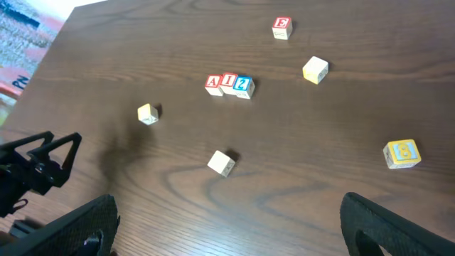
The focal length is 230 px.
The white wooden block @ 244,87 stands 1.2 inches high.
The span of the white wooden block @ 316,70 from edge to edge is 1.6 inches.
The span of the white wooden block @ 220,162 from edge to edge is 1.5 inches.
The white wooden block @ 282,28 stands 1.2 inches high.
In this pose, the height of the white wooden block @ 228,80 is 1.2 inches.
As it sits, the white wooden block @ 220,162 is 1.2 inches tall.
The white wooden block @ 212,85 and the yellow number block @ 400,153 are 12.6 inches apart.
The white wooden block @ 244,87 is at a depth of 16.8 inches.
